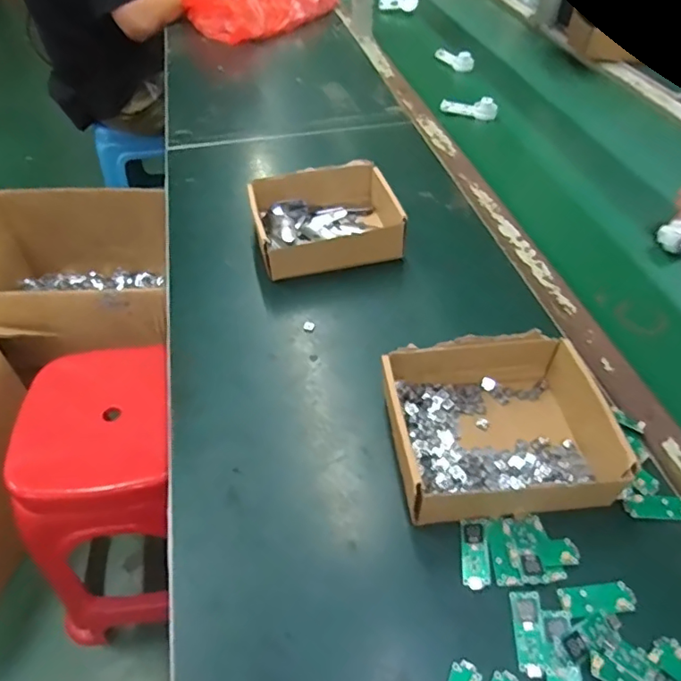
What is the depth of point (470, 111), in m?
0.885
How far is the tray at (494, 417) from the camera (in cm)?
44.7
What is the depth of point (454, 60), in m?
1.042
